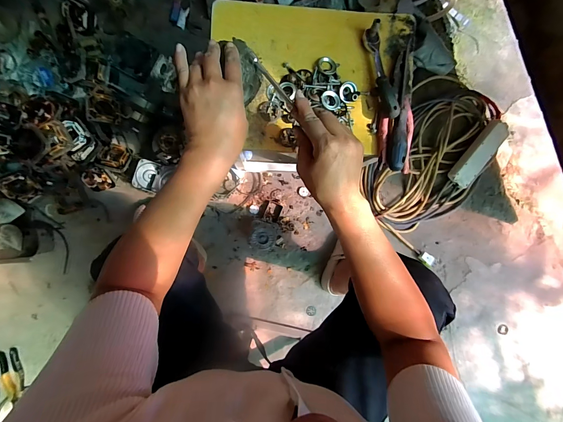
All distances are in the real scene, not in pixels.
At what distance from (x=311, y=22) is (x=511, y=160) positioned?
3.006 feet

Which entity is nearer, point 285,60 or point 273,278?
point 285,60

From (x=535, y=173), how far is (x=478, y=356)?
655 mm

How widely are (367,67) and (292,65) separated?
4.87 inches

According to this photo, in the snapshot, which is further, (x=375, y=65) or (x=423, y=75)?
(x=423, y=75)

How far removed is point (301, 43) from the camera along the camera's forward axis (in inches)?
18.10

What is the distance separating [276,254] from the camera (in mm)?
895

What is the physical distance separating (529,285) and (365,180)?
65.4 cm

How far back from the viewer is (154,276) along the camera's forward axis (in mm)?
333

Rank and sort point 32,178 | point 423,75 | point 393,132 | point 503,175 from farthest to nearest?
point 503,175 > point 423,75 > point 32,178 > point 393,132

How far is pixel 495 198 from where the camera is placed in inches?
37.23

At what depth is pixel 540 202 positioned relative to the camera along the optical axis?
101.0 cm

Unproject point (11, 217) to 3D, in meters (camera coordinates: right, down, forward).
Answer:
(-0.745, 0.019, 0.775)

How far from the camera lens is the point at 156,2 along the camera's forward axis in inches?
33.78

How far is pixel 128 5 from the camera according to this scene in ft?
2.739

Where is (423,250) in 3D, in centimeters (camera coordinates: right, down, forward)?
(47.0, 13.0, 93.5)

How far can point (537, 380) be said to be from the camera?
947mm

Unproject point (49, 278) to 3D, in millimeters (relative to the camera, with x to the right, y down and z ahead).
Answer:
(-680, 198, 823)

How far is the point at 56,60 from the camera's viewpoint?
0.800 metres

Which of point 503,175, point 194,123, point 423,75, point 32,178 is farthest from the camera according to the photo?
point 503,175

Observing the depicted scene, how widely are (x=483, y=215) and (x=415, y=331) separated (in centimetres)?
77.8

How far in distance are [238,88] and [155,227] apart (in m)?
0.186

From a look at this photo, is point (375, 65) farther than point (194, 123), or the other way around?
point (375, 65)
